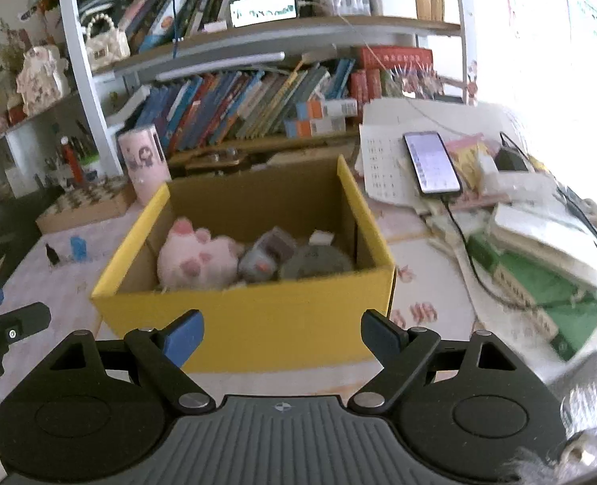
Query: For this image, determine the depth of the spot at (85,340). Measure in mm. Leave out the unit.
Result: 68
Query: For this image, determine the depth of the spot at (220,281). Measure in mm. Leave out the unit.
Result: 315
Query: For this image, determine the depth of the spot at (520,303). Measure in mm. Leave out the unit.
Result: 264
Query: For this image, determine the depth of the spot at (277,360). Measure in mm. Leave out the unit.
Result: 250
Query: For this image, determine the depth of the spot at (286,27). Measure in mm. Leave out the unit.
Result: 526
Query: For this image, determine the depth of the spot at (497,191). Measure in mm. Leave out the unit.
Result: 381
